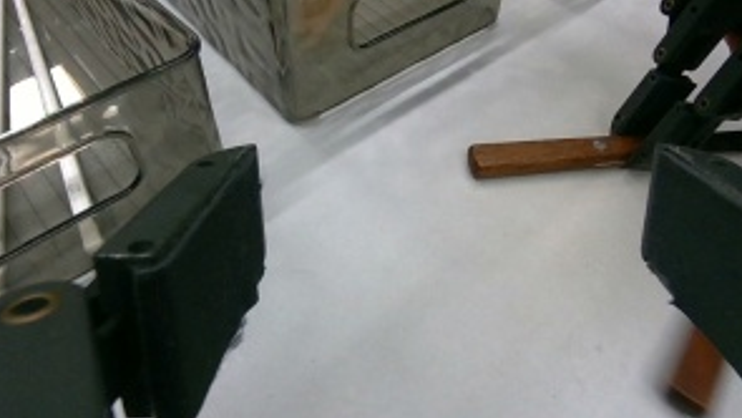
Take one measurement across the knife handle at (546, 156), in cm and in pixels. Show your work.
True size ≈ 8.0 cm
Opposite edges: (468, 162), (634, 151)
Size in pixels = √((634 - 468)² + (162 - 151)²) = 166 px
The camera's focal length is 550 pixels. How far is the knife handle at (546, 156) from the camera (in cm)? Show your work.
Depth = focal length × true size / size in pixels = 550 × 8.0 / 166 = 26.5 cm
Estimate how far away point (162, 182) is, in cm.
20.8
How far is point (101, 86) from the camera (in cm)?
27.5
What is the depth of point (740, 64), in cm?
20.7
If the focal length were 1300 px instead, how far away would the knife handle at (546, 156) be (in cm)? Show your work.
Depth = focal length × true size / size in pixels = 1300 × 8.0 / 166 = 62.7 cm
